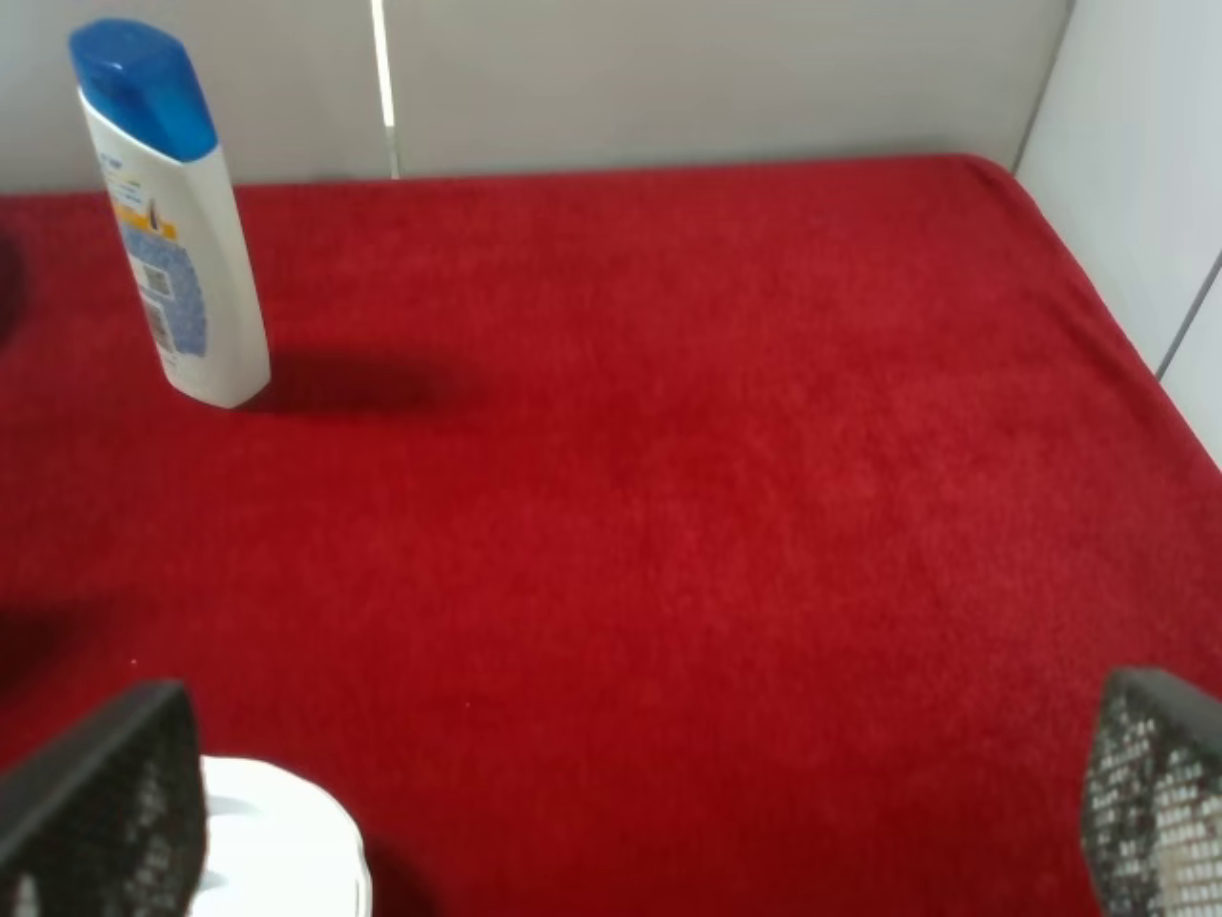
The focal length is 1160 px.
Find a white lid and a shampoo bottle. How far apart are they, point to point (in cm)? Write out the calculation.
White lid: pixel (268, 851), depth: about 35.5 cm
Shampoo bottle: pixel (170, 218), depth: about 44.4 cm
Gap across the image: about 21.9 cm
Depth gap = 44.4 - 35.5 = 8.9 cm
Distance = sqrt(gap across the image^2 + depth gap^2) = sqrt(21.9^2 + 8.9^2) = 23.6 cm
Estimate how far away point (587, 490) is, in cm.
49.8
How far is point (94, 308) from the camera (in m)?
0.56
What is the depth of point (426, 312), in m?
0.57
